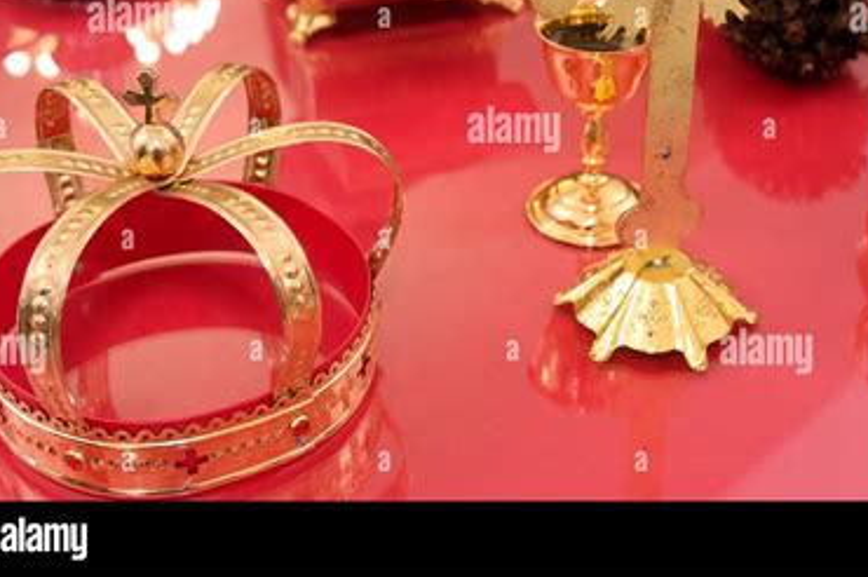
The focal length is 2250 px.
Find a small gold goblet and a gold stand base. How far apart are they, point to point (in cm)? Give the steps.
Small gold goblet: at (594, 97), depth ≈ 126.0 cm
Gold stand base: at (655, 306), depth ≈ 120.3 cm
Offset across the image ≈ 11.7 cm
Depth offset = 126.0 − 120.3 = 5.7 cm
Distance = √(offset across the image² + depth offset²) = √(11.7² + 5.7²) = 13.0 cm
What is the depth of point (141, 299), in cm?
124.4
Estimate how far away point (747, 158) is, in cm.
137.8
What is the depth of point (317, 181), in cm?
134.7
